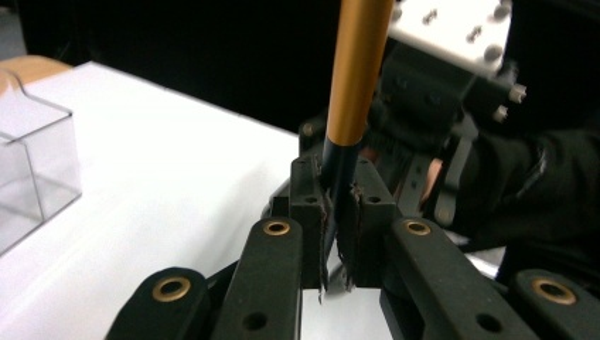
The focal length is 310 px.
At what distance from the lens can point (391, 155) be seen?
0.187 metres

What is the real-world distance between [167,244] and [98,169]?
0.123 m

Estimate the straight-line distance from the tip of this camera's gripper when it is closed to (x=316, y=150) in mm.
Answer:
70

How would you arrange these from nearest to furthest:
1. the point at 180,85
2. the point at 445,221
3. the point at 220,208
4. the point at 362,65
the point at 362,65 → the point at 445,221 → the point at 220,208 → the point at 180,85

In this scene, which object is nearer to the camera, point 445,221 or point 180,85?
point 445,221

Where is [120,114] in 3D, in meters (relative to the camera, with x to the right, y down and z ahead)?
(-0.238, -0.075, 0.406)

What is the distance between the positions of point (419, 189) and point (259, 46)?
59.3 centimetres

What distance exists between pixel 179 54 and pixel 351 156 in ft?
2.633

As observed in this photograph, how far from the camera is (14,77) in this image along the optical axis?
0.777ft

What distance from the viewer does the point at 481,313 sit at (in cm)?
4.9

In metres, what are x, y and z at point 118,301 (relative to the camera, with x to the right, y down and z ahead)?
(-0.134, 0.096, 0.224)

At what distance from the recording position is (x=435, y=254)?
0.064 meters

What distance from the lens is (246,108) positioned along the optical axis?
0.733 meters

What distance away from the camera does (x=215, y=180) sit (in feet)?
1.179

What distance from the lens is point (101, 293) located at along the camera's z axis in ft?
0.738

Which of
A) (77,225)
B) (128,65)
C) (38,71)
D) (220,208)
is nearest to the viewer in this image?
(77,225)

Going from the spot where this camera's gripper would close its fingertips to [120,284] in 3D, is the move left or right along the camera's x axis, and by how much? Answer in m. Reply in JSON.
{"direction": "left", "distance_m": 0.148}

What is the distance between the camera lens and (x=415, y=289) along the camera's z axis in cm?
5.9

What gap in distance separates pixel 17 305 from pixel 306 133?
22.4 centimetres

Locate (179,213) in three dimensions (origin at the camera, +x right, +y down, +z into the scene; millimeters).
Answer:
(-121, 43, 306)

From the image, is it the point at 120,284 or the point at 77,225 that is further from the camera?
the point at 77,225

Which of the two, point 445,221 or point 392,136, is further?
point 392,136

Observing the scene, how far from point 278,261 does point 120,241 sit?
254 mm

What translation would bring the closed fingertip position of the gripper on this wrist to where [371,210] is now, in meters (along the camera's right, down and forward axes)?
(0.008, 0.008, -0.032)

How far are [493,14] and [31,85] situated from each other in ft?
1.690

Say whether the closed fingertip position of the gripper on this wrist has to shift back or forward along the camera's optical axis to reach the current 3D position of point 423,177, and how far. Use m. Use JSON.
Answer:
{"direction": "forward", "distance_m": 0.053}

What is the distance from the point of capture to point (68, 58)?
1012 mm
